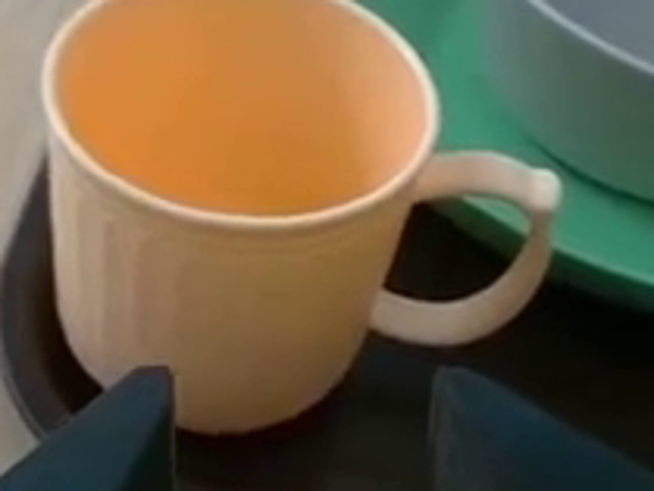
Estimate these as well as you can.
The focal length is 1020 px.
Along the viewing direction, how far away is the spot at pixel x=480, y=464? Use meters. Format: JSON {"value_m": 0.092}
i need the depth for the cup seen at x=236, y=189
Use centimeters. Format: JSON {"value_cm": 28.3}
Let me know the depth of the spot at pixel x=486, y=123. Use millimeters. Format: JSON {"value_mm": 356}
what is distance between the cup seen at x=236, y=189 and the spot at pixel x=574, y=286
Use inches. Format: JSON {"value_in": 3.8}
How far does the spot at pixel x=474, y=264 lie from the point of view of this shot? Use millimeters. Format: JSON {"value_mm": 320}
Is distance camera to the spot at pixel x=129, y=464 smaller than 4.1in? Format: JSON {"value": true}
